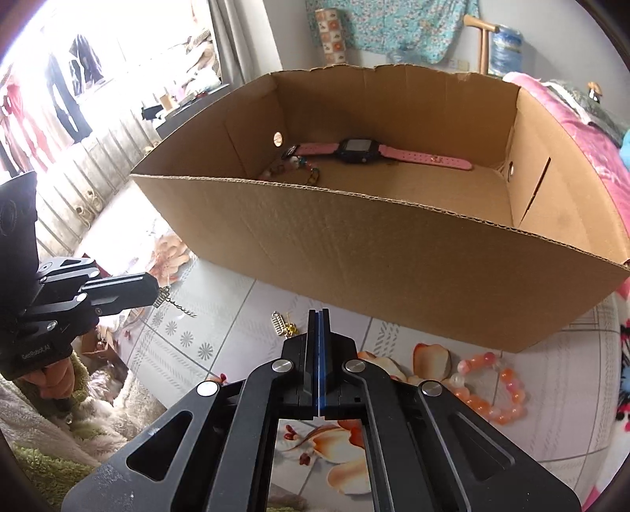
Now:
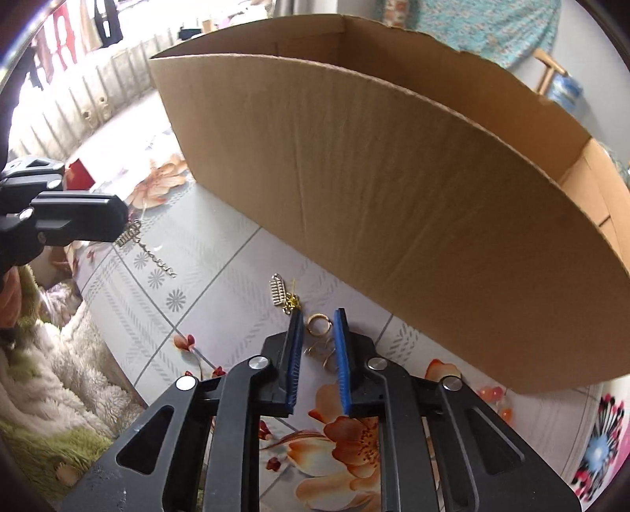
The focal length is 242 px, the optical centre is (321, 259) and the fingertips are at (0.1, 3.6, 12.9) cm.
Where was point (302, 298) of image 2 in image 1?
[297, 325]
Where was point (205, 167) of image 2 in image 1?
[199, 245]
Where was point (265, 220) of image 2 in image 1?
[257, 274]
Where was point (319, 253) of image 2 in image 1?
[303, 288]
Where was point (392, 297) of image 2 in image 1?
[370, 305]
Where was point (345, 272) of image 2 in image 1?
[327, 296]
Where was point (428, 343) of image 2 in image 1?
[410, 332]
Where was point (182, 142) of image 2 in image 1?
[177, 230]
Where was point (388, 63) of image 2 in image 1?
[323, 102]
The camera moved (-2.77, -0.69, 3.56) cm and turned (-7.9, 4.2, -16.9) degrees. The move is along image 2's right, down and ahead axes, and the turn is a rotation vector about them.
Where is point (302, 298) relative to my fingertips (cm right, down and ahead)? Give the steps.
Same point in image 1: (297, 325)
Lens distortion: small
Without the rotation = (297, 325) rotated by (7.9, -4.2, 16.9) degrees = (267, 279)
Parallax in x = 267 - 302 = -35 px
Pixels from centre = 267 - 321 = -54 px
Depth = (focal length * move right - pixels from centre * move ahead) / parallax = (242 * (-2.77) - (-54) * 3.56) / (-35) = (-670.34 - (-192.24)) / (-35) = -478.1 / (-35) = 13.7 cm
Right of the camera = (x - centre x) * depth / focal length = (302 - 321) * 13.7 / 242 = -1.1 cm
Down from the camera = (y - centre y) * depth / focal length = (298 - 259) * 13.7 / 242 = 2.2 cm
From the fingertips = (right, down, depth) - fingertips = (-1.1, 2.2, 13.7) - (0.1, 3.6, 12.9) = (-1.2, -1.4, 0.8) cm
Would the fingertips close on that exact spot? maybe
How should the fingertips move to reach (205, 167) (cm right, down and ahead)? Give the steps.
Same point in image 1: (199, 245)
Lens distortion: too large to triangulate
Estimated depth ≈ 13.8 cm
Right of the camera ≈ -7.7 cm
Down from the camera ≈ -6.0 cm
From the fingertips = (right, down, depth) - fingertips = (-7.7, -6.0, 13.8) - (0.1, 3.6, 12.9) = (-7.8, -9.6, 0.9) cm
Would the fingertips close on that exact spot? no
